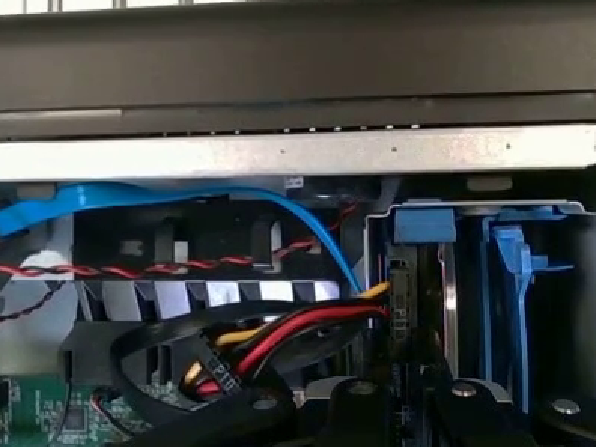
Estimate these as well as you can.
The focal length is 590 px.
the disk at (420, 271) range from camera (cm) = 16.3
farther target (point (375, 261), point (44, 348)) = point (44, 348)
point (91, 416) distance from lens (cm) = 33.1
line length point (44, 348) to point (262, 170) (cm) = 24.8
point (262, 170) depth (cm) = 15.2
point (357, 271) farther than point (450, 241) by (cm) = 5.8
